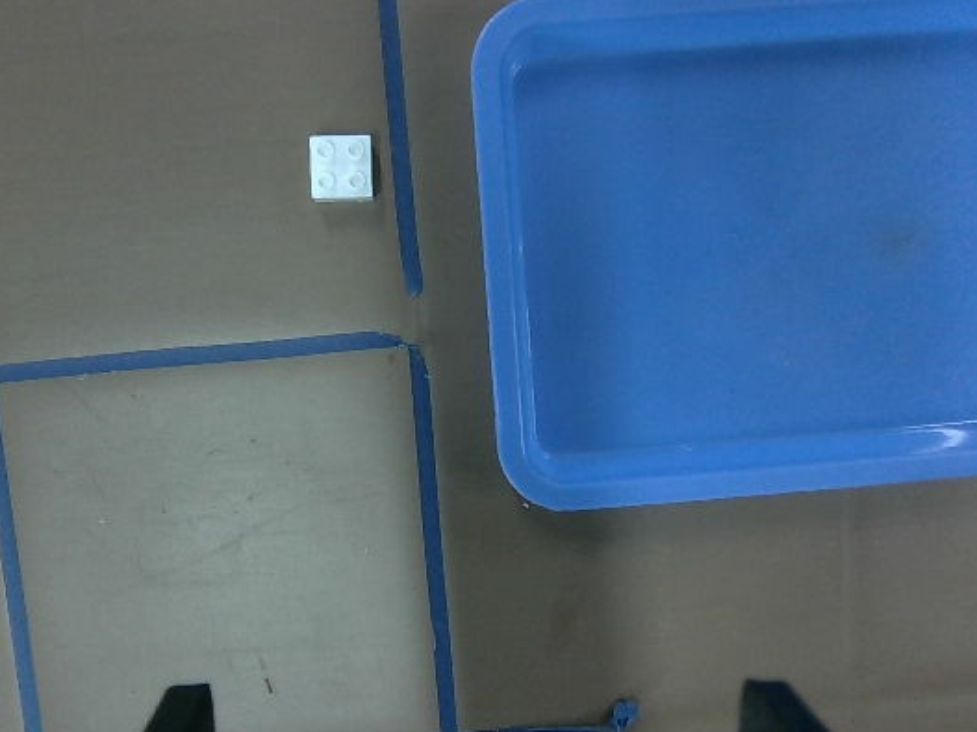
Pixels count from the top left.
Q: Left or right of the gripper: the tray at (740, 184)?
A: Right
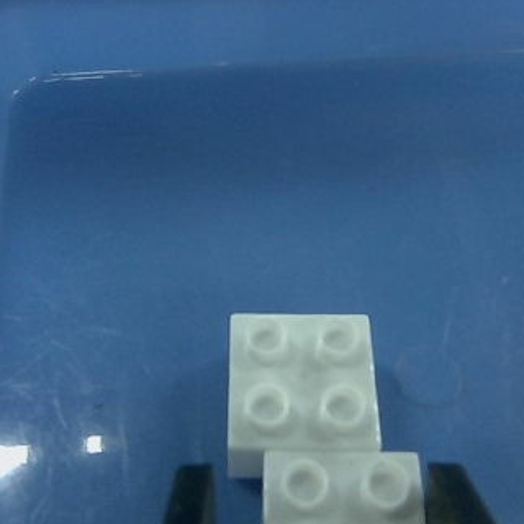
Q: Left or right of the gripper: the tray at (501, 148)?
A: Right
